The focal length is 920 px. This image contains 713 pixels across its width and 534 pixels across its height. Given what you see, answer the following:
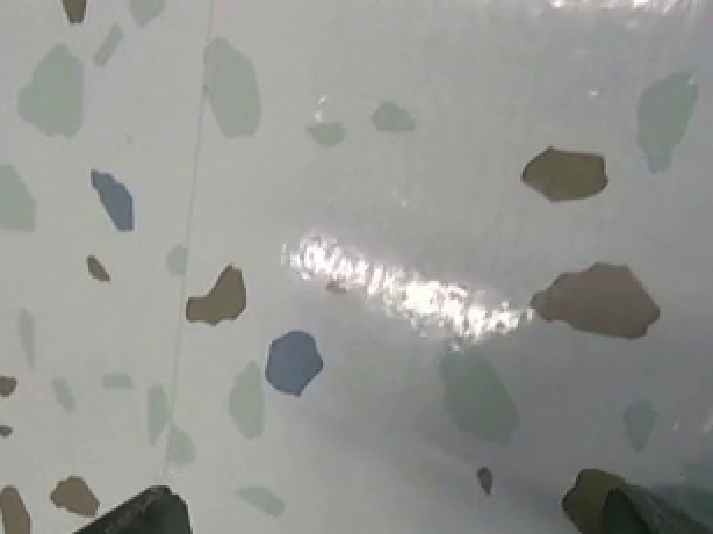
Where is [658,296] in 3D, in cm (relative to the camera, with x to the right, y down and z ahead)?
(4.6, 0.4, 13.8)

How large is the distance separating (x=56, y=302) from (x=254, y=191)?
71 millimetres

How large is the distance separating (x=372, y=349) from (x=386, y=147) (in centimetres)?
3.7

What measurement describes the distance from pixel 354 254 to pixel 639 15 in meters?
0.06

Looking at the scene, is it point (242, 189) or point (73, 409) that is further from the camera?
point (73, 409)

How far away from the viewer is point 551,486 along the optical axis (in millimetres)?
153

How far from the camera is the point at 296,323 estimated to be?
0.594 feet

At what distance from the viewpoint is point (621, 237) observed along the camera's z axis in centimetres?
14.1

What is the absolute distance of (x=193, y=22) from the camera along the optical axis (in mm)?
184

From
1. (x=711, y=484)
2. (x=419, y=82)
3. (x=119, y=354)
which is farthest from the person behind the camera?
(x=119, y=354)

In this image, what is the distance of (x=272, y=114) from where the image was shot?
6.94 inches

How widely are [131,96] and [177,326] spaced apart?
0.159 ft

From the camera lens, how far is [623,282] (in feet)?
0.46

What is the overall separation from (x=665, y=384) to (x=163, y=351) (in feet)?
0.37

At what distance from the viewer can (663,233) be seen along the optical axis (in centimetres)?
13.7

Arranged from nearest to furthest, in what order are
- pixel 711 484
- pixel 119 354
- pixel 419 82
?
pixel 711 484, pixel 419 82, pixel 119 354

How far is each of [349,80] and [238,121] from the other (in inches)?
1.07

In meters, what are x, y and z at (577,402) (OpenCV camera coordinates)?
(0.036, 0.022, 0.148)

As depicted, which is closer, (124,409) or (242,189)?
(242,189)

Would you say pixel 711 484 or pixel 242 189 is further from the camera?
pixel 242 189

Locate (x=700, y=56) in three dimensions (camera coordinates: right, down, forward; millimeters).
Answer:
(48, -29, 130)

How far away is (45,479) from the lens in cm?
24.0

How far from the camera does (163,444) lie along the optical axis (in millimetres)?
210
